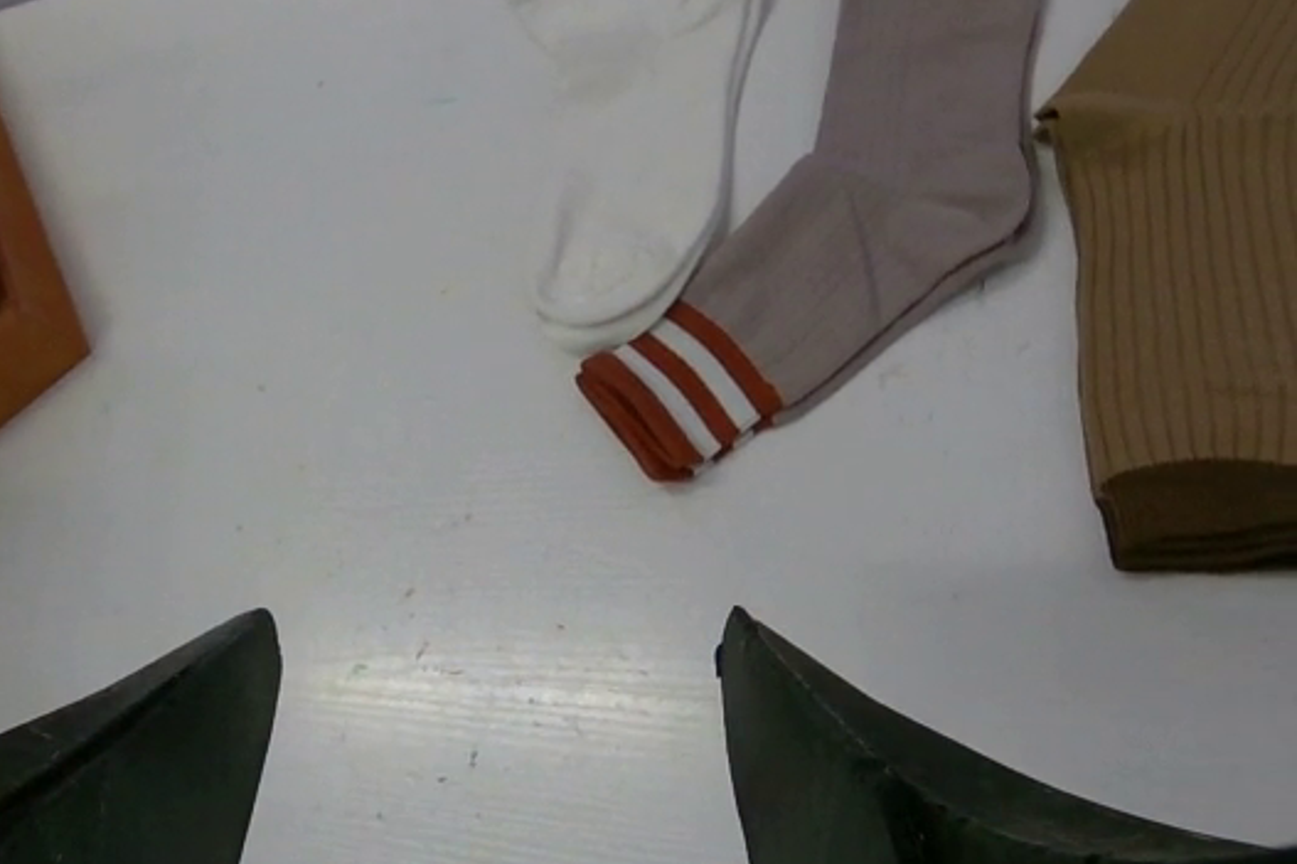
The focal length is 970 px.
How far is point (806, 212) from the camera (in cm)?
39.7
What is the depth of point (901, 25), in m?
0.41
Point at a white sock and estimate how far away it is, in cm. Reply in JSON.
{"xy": [643, 20], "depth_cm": 47.4}
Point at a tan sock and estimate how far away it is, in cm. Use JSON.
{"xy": [1167, 131], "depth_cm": 35.1}
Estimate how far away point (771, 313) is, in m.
0.39
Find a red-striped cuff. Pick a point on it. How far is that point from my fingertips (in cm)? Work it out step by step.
Where the fingertips would meet: at (495, 642), depth ≈ 14.9 cm
Red-striped cuff: at (675, 392), depth ≈ 39.2 cm
Ahead = object depth − fingertip depth = 39.2 − 14.9 = 24.3 cm
Right of the fingertips ≈ 6.4 cm
Down from the fingertips ≈ -7.1 cm
Straight-line distance = √(ahead² + right² + down²) = √(24.3² + 6.4² + (-7.1)²) = 26.1 cm
